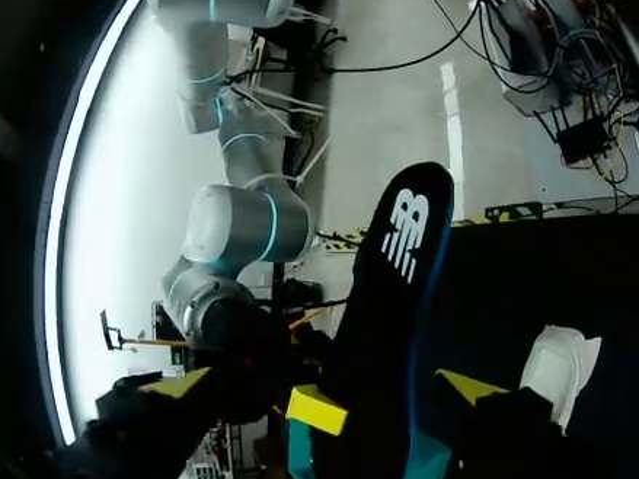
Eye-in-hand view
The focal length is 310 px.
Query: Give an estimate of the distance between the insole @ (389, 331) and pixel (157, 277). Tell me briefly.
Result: Around 3.05 m.
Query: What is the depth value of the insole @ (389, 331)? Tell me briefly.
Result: Looks like 0.17 m.
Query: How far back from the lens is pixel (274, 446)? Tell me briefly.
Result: Roughly 2.85 m from the viewpoint.
